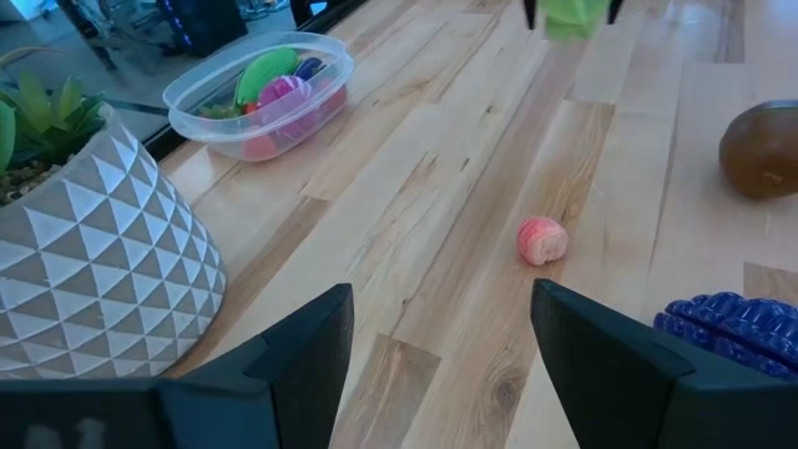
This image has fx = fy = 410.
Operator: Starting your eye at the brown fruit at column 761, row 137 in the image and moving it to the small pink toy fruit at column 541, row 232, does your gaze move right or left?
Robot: Left
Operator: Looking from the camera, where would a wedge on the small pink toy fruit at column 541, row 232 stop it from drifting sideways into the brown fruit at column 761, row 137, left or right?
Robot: Right
